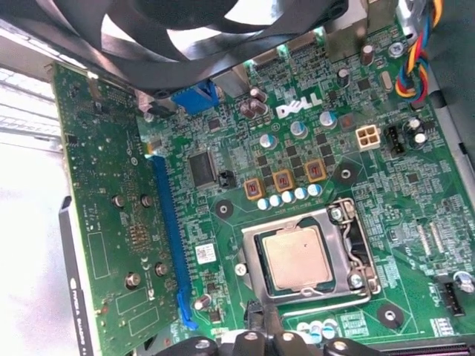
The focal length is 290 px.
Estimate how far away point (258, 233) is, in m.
0.171
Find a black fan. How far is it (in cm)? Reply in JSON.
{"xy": [149, 62], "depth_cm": 12.6}
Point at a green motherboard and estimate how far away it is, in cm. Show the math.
Location: (413, 205)
Opposite edges: (80, 223), (459, 174)
Apparent size = √((459 - 80)² + (223 - 174)²) = 382 px
Physical size ≈ 18.3 cm
Distance = focal length × physical size / apparent size = 290 × 18.3 / 382 = 13.9 cm
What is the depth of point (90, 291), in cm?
12.7
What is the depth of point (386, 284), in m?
0.150
